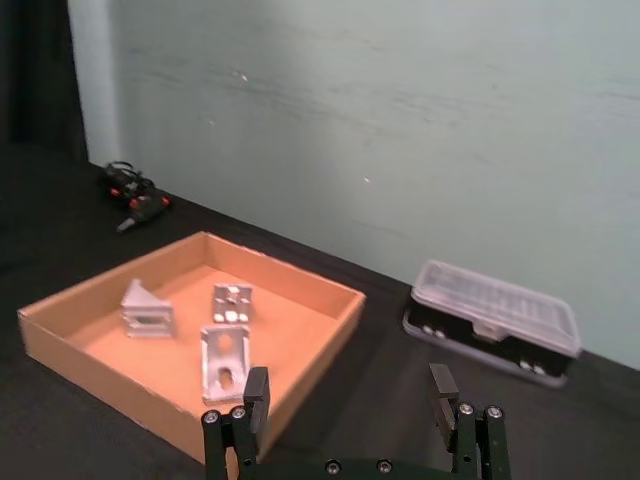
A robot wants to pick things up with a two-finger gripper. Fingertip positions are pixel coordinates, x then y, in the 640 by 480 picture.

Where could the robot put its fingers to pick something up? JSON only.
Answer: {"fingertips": [[116, 311], [183, 333]]}

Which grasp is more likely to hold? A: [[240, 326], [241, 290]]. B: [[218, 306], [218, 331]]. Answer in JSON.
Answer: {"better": "A", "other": "finger_hits_object"}

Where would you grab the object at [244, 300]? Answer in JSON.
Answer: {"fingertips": [[202, 302], [258, 311]]}

